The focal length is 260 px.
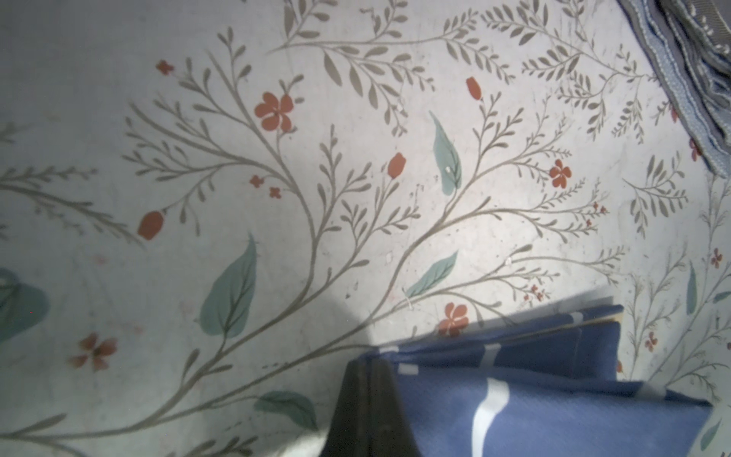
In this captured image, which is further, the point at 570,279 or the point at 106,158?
the point at 570,279

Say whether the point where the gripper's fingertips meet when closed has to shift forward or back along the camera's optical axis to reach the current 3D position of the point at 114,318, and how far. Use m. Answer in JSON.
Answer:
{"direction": "back", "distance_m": 0.019}

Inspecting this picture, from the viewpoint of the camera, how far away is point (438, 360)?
10.9 centimetres

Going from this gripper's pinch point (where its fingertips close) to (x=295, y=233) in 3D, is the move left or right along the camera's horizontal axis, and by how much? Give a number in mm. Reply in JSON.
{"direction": "left", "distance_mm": 25}

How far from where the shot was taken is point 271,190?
0.289ft

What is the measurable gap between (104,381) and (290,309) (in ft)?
0.181

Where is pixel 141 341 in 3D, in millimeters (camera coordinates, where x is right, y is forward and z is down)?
(-68, 78, 33)

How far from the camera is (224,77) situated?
82 millimetres

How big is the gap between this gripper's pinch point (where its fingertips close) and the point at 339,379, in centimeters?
1.1

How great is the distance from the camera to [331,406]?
0.320ft

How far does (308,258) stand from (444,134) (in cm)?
7.4

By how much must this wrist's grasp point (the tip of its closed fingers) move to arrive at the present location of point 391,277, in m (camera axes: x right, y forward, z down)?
(0.011, 0.008, -0.032)

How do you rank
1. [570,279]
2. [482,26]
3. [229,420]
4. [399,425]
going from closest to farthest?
[399,425] < [229,420] < [482,26] < [570,279]

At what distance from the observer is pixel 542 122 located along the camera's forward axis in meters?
0.126

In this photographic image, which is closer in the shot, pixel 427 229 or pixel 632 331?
pixel 427 229

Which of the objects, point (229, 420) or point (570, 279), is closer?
point (229, 420)

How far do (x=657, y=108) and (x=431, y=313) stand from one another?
186 millimetres

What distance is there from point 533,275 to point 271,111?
137 mm

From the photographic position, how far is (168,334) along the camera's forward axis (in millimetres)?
80

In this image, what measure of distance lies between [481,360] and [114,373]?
0.135m

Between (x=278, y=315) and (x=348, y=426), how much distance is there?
41mm

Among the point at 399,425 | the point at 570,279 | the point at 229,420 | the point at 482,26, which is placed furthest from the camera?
the point at 570,279

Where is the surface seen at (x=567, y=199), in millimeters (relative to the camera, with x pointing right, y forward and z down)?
(106, 134, -14)

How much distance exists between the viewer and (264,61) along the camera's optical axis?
3.39 inches

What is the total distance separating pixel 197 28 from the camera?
80mm

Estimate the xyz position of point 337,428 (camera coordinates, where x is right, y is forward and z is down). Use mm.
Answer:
(-7, 63, 46)

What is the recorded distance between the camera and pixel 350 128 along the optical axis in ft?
0.315
